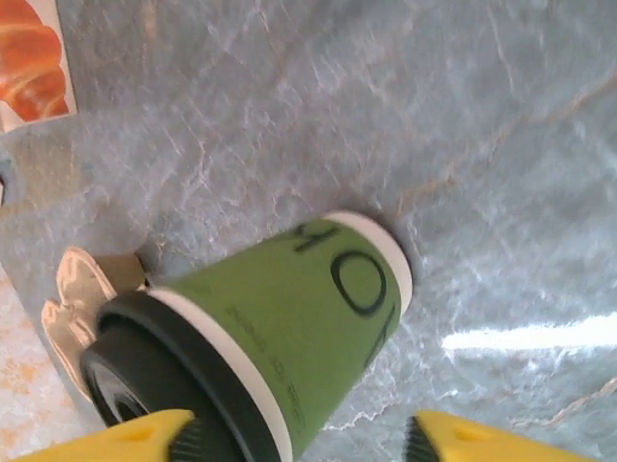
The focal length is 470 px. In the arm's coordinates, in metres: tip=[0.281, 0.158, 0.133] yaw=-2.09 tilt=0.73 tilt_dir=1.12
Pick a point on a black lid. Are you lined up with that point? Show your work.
Black lid: pixel (149, 364)
Spot straight below the gripper: (521, 232)
Offset right in the image ≈ -0.054 m
Offset up in the image ≈ -0.014 m
Image right, in the arm's axes = (cos(yaw), sin(yaw)) = (cos(-2.09), sin(-2.09)) = (-0.496, -0.868)
Image up, in the arm's axes = (-sin(yaw), cos(yaw)) = (0.868, -0.496)
Move = offset right × image right + offset up × image up = -0.054 × (-0.496, -0.868) + (-0.014) × (0.868, -0.496) = (0.015, 0.054) m
Target = tip + move = (0.281, 0.158) + (0.015, 0.054) = (0.296, 0.212) m
Length of the move = √(0.015² + 0.054²) = 0.056 m
Lined up (within 0.02 m)? 0.056 ≥ 0.02, so no
